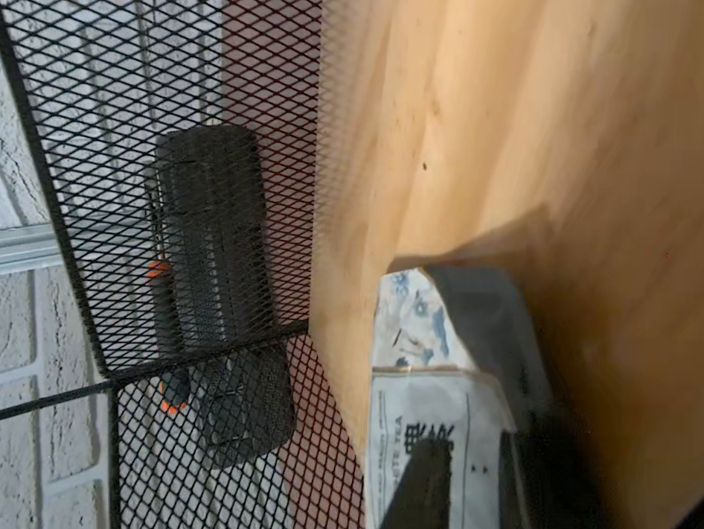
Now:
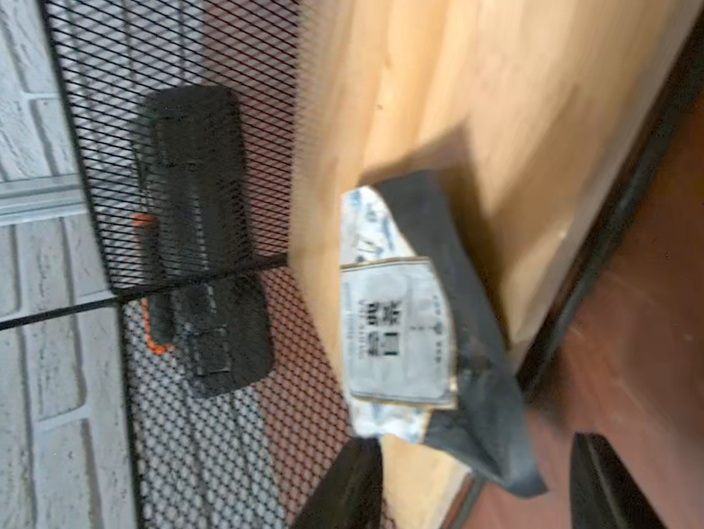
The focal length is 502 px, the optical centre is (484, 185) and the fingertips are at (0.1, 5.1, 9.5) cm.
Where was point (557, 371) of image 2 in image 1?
out of view
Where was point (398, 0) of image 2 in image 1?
[447, 26]
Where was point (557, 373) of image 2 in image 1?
out of view
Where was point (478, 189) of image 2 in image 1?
[586, 302]
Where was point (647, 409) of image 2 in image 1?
out of view
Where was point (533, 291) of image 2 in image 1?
[678, 464]
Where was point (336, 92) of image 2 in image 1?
[365, 142]
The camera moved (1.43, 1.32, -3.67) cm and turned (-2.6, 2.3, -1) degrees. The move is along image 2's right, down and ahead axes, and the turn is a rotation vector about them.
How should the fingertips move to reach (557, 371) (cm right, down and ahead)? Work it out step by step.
Match in image 1: out of view, so can't triangulate
Depth ≈ 12.2 cm
Right of the camera ≈ 1.8 cm
Down from the camera ≈ 4.2 cm
From the fingertips = (right, down, depth) - fingertips = (1.8, 4.2, 12.2) - (0.1, 5.1, 9.5) = (1.7, -0.9, 2.7) cm
Between the fingers? no
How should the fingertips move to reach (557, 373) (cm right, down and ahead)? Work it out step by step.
Match in image 1: out of view, so can't triangulate
Depth ≈ 12.2 cm
Right of the camera ≈ 1.8 cm
Down from the camera ≈ 4.3 cm
From the fingertips = (right, down, depth) - fingertips = (1.8, 4.3, 12.2) - (0.1, 5.1, 9.5) = (1.7, -0.8, 2.7) cm
Between the fingers? no
